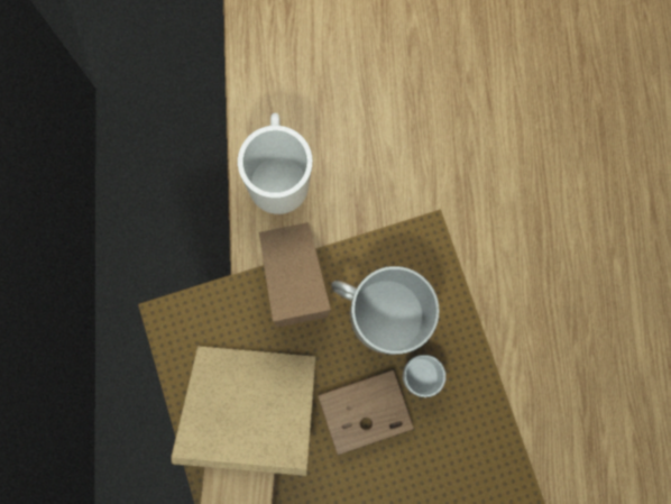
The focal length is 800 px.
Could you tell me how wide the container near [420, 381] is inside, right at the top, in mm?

~45 mm

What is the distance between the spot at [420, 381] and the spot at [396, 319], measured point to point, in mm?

~81 mm

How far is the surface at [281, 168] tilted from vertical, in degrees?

~90 deg

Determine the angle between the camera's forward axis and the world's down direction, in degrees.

~9 deg

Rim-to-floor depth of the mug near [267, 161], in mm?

~109 mm

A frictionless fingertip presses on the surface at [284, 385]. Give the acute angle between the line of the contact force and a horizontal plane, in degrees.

~49 deg

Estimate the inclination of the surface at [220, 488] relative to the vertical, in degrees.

~90 deg

